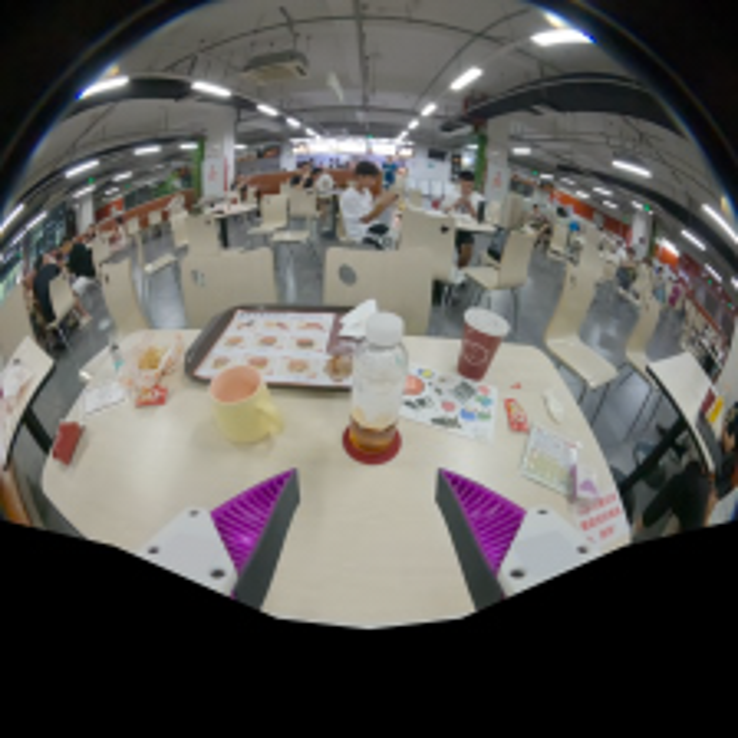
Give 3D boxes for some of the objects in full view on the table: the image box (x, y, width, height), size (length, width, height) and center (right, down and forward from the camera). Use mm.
1. yellow mug: [211, 366, 72, 79], [97, 94, 89], [-188, 59, 410] mm

